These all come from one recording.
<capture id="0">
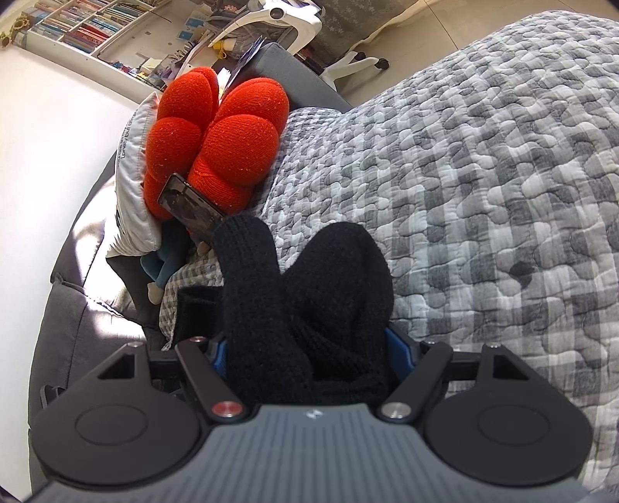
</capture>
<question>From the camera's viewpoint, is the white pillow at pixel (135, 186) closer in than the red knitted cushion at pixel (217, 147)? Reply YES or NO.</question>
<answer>NO.</answer>
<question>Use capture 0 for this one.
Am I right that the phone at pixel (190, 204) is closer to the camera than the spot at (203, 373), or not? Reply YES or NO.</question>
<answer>NO.</answer>
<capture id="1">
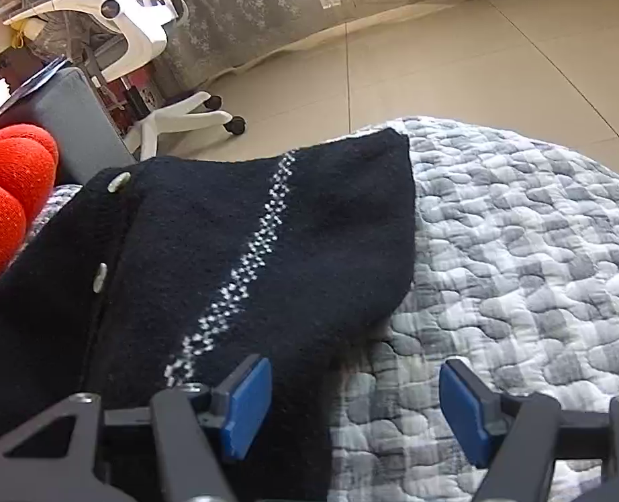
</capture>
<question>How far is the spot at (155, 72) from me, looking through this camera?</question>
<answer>Around 190.0cm.</answer>
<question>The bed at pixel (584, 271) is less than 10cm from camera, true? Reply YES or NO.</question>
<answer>NO.</answer>
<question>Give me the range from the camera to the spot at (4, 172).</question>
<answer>Around 55.5cm.</answer>
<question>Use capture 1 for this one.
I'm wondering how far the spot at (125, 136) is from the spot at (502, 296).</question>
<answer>Around 151.3cm.</answer>
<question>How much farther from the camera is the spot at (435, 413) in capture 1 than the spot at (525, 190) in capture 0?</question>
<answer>7.7cm.</answer>
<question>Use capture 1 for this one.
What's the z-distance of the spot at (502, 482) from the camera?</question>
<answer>Around 6.1cm.</answer>
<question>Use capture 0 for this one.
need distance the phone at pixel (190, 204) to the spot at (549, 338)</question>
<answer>Around 49.7cm.</answer>
